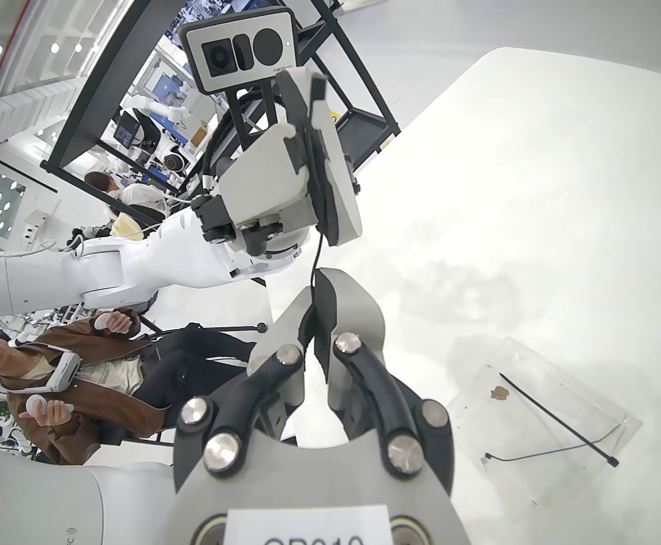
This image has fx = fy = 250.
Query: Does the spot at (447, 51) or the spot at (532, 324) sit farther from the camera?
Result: The spot at (447, 51)
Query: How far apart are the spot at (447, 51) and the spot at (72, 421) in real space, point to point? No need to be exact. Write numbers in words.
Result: Two hundred fifty-eight centimetres
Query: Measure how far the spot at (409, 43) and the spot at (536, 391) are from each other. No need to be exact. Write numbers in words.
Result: Two hundred forty-four centimetres
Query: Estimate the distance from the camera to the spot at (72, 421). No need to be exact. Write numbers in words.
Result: Seventy-seven centimetres
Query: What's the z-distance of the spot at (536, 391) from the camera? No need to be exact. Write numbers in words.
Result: Twenty centimetres
